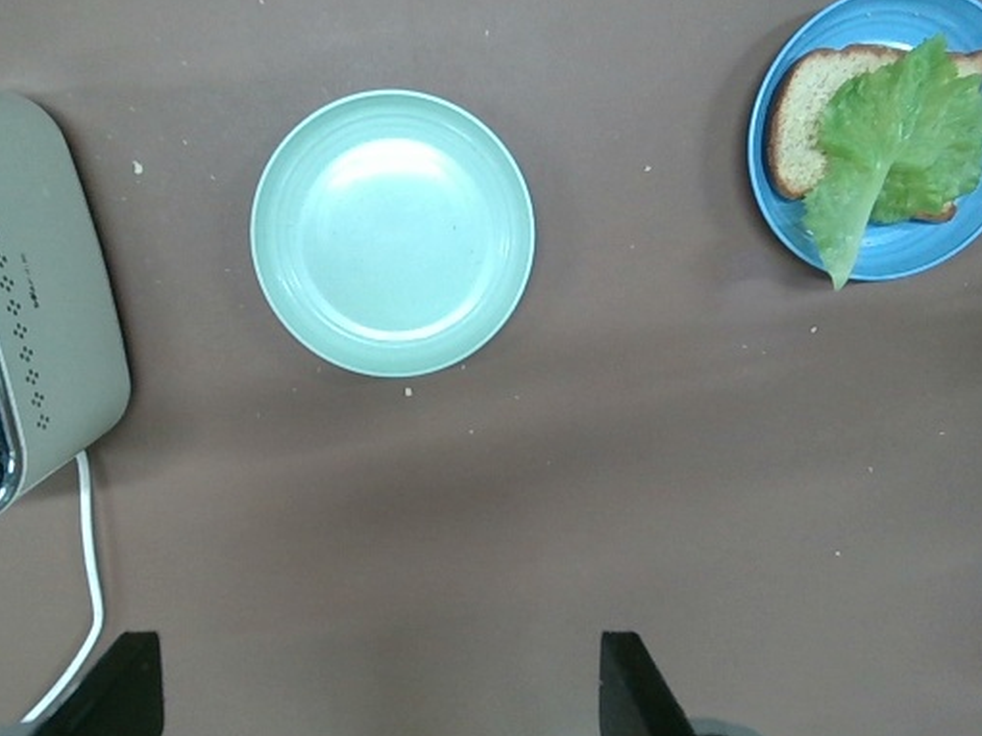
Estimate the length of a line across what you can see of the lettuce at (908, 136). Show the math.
Real span ≈ 14.0 cm
Edges: (806, 212), (979, 84)
Span in pixels = √((979 - 806)² + (212 - 84)²) = 215 px
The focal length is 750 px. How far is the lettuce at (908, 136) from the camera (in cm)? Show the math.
Distance from the camera = focal length · real span / span in pixels = 750 · 14.0 / 215 = 48.8 cm
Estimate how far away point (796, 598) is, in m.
0.62
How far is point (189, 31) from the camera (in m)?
0.51
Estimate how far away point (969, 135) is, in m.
0.49
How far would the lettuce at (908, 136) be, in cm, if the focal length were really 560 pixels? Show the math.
Distance from the camera = focal length · real span / span in pixels = 560 · 14.0 / 215 = 36.5 cm
